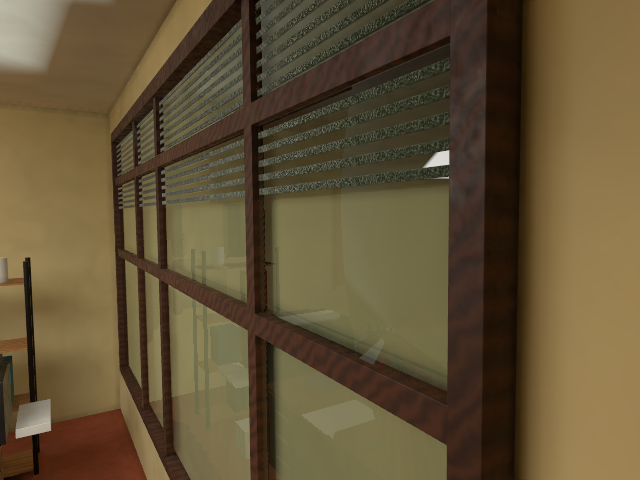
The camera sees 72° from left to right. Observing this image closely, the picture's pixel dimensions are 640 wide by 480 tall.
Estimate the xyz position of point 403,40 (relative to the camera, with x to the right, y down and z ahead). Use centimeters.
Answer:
(12.9, -30.9, 68.3)

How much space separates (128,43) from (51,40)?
40.8cm

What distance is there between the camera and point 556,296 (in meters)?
0.55

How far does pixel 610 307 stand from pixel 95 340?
181.19 inches

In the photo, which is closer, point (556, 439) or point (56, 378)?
point (556, 439)

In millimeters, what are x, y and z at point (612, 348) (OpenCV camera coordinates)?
(329, 122, 496)

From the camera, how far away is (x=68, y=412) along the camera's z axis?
416.6cm

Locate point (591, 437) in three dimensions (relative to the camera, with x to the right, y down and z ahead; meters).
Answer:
(0.320, 0.233, 0.519)

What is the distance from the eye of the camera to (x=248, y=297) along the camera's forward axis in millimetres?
1266

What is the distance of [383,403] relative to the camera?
76.1 cm

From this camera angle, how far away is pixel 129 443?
372.8 cm

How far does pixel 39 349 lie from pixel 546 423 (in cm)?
454.1

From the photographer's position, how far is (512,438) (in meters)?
0.60

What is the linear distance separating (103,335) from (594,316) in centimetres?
457.1

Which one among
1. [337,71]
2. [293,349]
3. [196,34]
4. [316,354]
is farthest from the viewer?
[196,34]

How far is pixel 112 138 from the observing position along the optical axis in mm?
3567

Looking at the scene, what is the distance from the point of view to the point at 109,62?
2811mm

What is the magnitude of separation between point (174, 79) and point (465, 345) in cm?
179.5

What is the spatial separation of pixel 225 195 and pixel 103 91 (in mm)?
2661

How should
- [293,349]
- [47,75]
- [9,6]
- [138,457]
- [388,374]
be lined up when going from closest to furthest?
[388,374] → [293,349] → [9,6] → [47,75] → [138,457]

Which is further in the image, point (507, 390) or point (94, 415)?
point (94, 415)

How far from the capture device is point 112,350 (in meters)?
4.34

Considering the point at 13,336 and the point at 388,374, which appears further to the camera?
the point at 13,336
